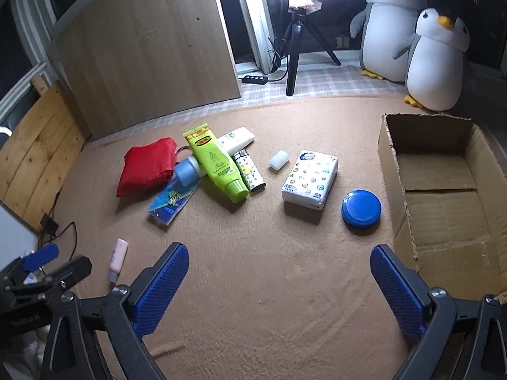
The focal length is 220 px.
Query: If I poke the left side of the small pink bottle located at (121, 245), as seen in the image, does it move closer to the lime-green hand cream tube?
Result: Yes
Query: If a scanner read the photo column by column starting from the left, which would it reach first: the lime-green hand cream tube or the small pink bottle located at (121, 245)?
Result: The small pink bottle
